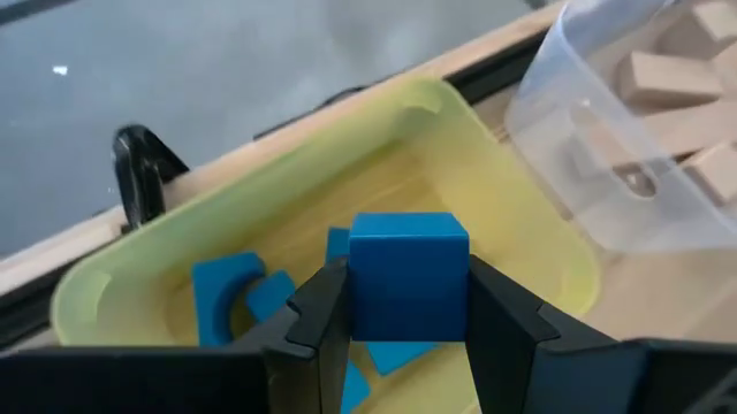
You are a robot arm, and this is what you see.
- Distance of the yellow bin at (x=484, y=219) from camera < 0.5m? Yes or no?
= yes
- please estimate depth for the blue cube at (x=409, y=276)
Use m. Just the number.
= 0.092
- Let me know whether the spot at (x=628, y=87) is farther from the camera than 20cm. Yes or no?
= yes
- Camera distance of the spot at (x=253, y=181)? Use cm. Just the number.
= 16.0
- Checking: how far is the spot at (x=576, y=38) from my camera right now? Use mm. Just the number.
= 243
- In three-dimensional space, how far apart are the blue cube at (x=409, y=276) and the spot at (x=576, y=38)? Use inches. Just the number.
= 9.3
